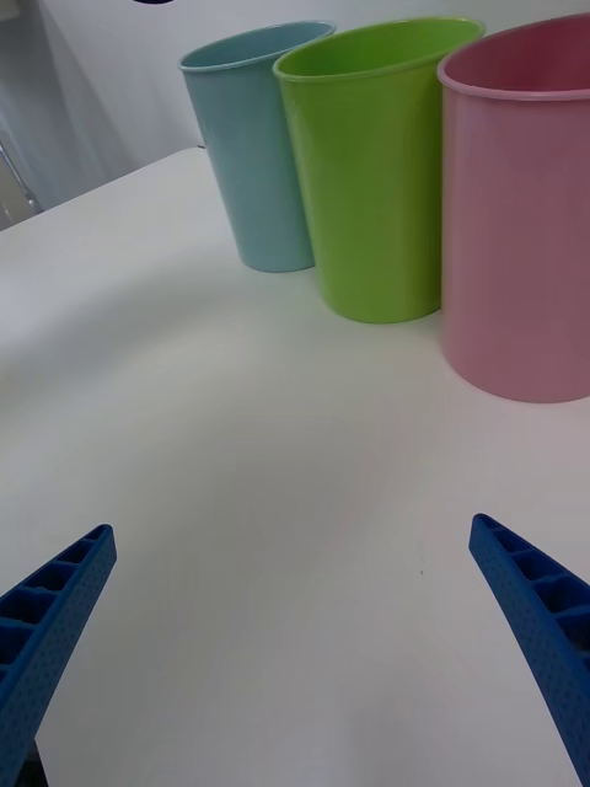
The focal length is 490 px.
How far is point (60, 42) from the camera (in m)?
1.22
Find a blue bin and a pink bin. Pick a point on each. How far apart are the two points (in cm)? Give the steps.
Blue bin: at (264, 148), depth ~ 48.4 cm
Pink bin: at (523, 223), depth ~ 29.3 cm
Offset in the image plane ~ 22.2 cm
Depth offset = 48.4 - 29.3 = 19.1 cm
Distance = sqrt(offset in the image plane**2 + depth offset**2) = sqrt(22.2**2 + 19.1**2) = 29.3 cm
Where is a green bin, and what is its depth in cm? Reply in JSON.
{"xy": [376, 172], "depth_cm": 38.1}
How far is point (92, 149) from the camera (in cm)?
141.7
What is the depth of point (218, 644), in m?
0.29
